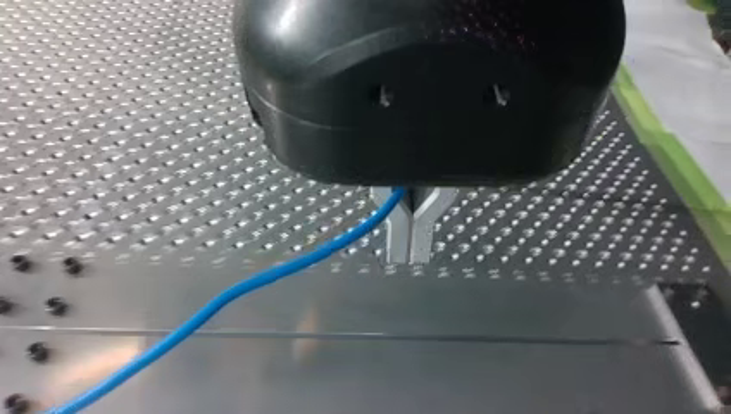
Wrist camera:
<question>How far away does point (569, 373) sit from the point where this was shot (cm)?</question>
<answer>34.2</answer>
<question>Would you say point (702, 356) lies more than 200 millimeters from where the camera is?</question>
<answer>Yes</answer>
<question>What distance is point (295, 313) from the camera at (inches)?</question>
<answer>13.3</answer>
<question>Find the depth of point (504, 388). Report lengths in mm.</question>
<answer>327</answer>
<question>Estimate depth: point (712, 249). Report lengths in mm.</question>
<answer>456</answer>
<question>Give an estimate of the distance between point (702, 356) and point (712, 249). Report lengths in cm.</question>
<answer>12.8</answer>
